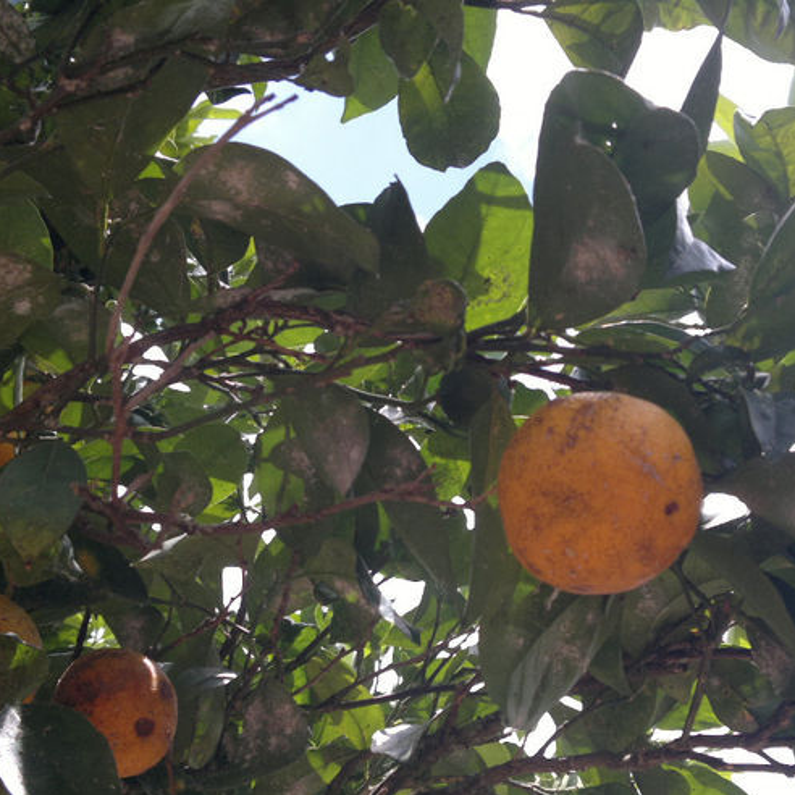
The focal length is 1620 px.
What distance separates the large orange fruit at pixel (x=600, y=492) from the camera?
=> 58.4 cm.
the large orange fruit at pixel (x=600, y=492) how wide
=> 7.5 cm.
